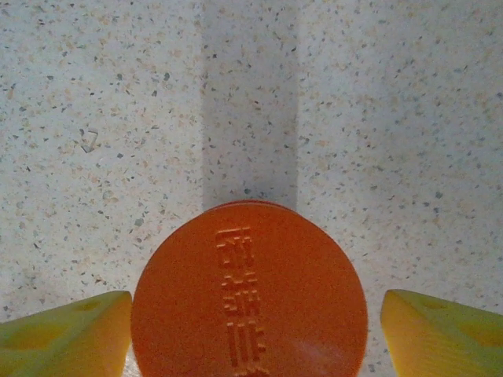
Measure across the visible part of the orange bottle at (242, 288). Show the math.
Physical size ≈ 6.1 cm
Endpoints: (137, 288), (361, 288)
Size in pixels = 361 - 137 = 224 px
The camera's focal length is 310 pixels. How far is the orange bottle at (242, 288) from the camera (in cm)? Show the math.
Depth = focal length · physical size / size in pixels = 310 · 6.1 / 224 = 8.4 cm
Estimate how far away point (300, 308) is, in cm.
8.2
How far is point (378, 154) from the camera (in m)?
0.176
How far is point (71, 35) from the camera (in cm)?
17.4
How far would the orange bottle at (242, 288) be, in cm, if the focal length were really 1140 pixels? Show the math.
Depth = focal length · physical size / size in pixels = 1140 · 6.1 / 224 = 31.0 cm
